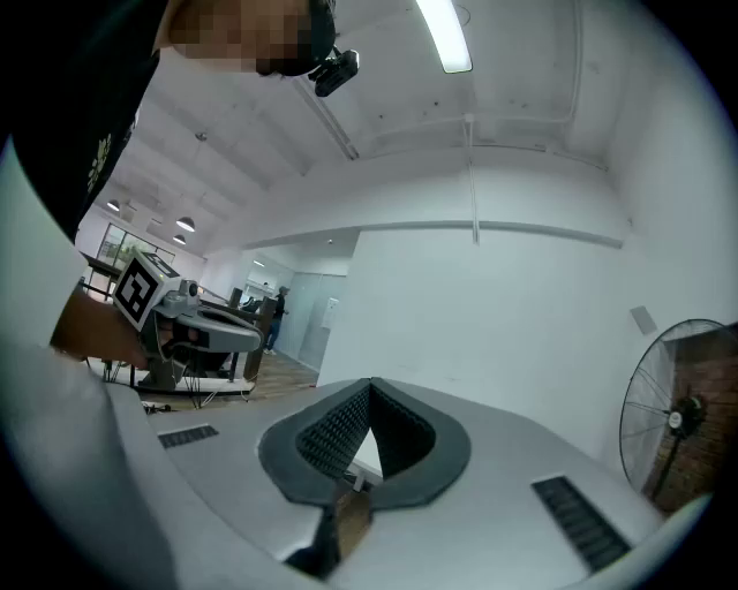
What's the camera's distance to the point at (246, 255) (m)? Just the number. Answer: 3.208
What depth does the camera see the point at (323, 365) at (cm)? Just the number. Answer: 133.1
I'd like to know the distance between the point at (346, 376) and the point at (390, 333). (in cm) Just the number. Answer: 46.8
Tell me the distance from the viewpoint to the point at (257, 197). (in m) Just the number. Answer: 3.162
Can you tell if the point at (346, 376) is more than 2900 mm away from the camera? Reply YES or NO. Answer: NO
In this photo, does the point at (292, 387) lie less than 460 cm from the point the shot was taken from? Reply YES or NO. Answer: YES
